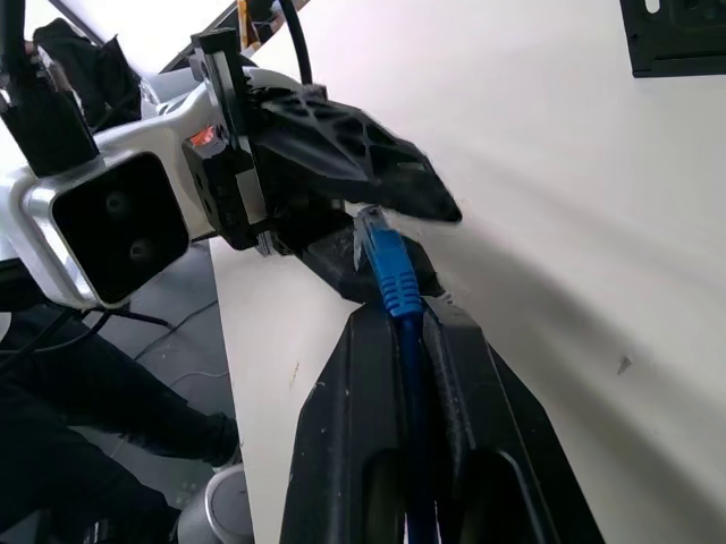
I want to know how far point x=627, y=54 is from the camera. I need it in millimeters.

Its depth is about 229 millimeters.

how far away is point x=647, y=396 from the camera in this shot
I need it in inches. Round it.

It's about 6 inches away.

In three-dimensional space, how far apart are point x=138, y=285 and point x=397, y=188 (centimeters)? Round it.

Around 10 centimeters, point to point.

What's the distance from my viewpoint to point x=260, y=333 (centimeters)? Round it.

27 centimeters or so.

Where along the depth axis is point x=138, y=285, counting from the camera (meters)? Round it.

It's roughly 0.15 meters from the lens.

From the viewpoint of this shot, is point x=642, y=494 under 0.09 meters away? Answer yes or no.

No.

